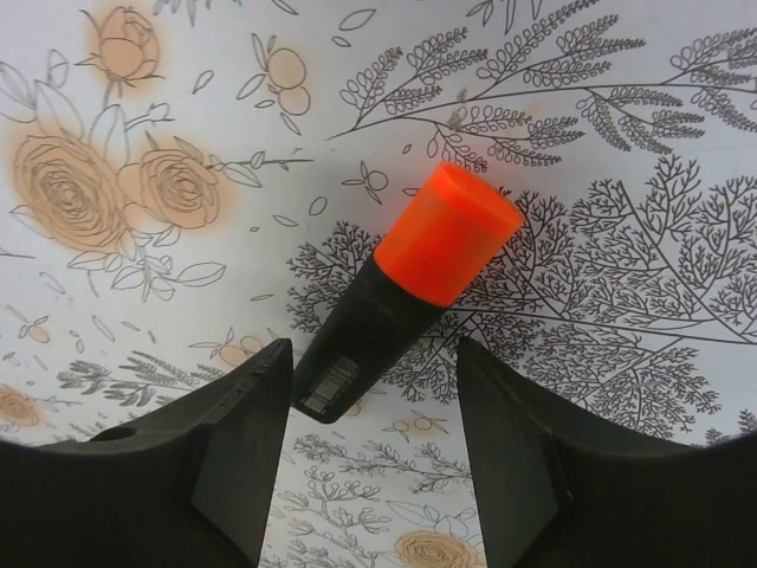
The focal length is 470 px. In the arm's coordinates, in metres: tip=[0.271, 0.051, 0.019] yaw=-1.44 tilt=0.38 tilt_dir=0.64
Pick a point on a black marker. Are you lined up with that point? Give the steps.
Black marker: at (364, 334)
Where the gripper would land: (374, 348)
Error right in the image ≈ -0.001 m
Error up in the image ≈ 0.012 m
Image right, in the arm's axes = (cos(yaw), sin(yaw)) = (cos(-1.44), sin(-1.44)) = (0.130, -0.991)
Image up, in the arm's axes = (-sin(yaw), cos(yaw)) = (0.991, 0.130)
Move = error right × image right + error up × image up = -0.001 × (0.130, -0.991) + 0.012 × (0.991, 0.130) = (0.012, 0.003) m
New position = tip + move = (0.271, 0.051) + (0.012, 0.003) = (0.283, 0.054) m
Distance to move = √(0.012² + 0.003²) = 0.012 m
Lined up (within 0.02 m)? 0.012 < 0.02, so yes
